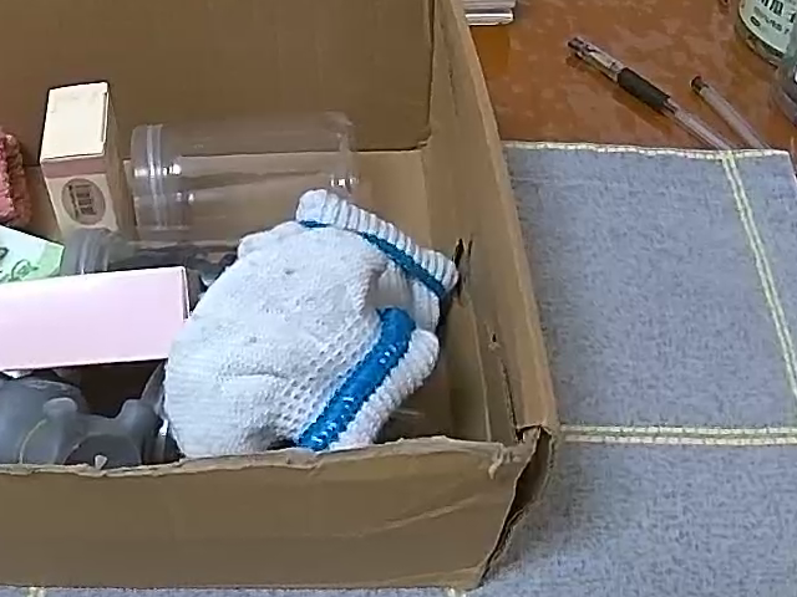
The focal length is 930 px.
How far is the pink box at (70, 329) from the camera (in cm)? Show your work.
Physical size ≈ 2.8 cm
Edges: (66, 277), (74, 366)
Size in the image = √((74 - 66)² + (366 - 277)²) = 89 px
Distance = focal length × physical size / size in the image = 930 × 2.8 / 89 = 29.3 cm
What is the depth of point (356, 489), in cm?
23.1
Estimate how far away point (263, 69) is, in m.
0.369
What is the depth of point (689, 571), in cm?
30.4
